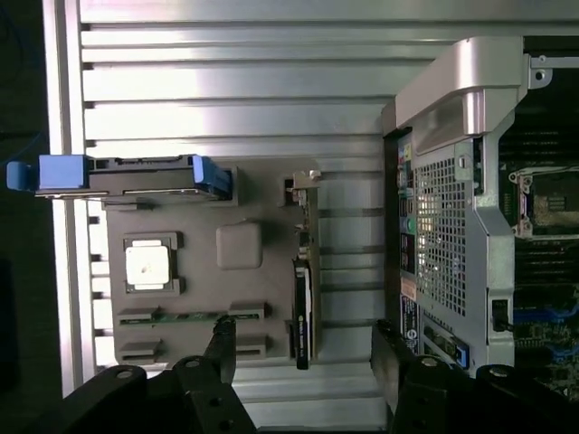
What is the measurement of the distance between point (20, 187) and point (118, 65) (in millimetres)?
217

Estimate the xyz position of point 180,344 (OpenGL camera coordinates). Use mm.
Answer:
(-113, -128, -370)

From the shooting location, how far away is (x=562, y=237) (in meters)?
0.37

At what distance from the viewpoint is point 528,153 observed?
36.2cm

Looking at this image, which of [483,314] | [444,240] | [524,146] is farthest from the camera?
[524,146]

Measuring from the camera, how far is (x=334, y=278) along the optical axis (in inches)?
15.04

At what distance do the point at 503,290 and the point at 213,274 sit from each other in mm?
261

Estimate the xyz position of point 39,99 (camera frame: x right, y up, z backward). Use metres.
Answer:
(-0.869, 0.423, -1.227)

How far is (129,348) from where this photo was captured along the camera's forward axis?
0.35 m

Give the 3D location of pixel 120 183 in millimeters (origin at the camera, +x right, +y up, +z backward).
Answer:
(-103, 23, -218)

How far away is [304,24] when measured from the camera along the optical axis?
1.218ft

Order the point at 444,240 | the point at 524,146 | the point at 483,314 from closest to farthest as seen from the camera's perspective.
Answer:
the point at 483,314
the point at 444,240
the point at 524,146

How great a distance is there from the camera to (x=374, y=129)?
37.6 cm

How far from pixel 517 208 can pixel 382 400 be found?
25.0 centimetres

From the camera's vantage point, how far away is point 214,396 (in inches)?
3.30

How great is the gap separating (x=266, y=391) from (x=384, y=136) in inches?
11.69

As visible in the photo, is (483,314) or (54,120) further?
(54,120)

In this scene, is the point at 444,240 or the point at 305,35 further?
the point at 305,35

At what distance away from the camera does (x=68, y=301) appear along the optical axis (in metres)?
0.37

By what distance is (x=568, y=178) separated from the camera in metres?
0.36

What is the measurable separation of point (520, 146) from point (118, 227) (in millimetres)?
421

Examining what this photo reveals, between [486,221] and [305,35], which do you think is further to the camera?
[305,35]

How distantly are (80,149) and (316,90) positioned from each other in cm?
25.3
